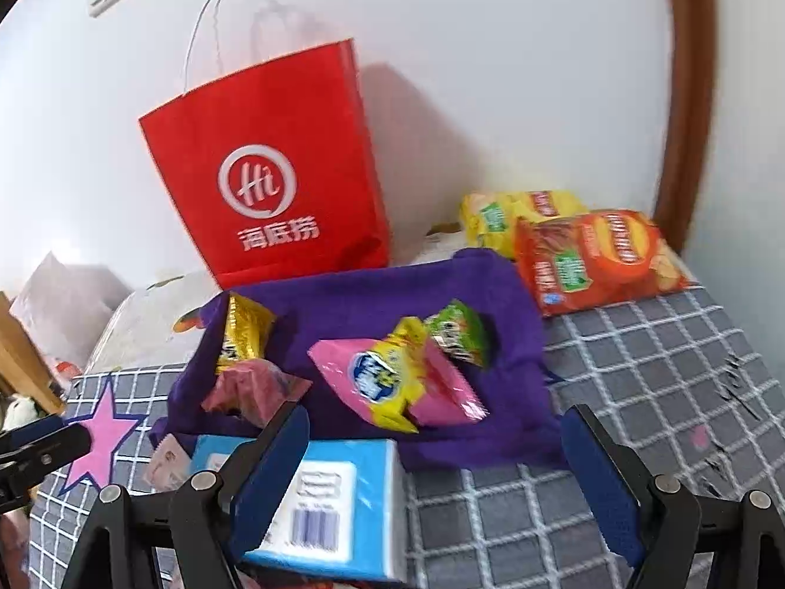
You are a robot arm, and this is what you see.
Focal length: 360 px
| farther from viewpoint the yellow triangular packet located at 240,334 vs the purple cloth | purple cloth |
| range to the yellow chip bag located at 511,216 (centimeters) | 41.0 |
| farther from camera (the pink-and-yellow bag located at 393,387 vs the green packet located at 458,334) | green packet |
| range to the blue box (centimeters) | 18.6 |
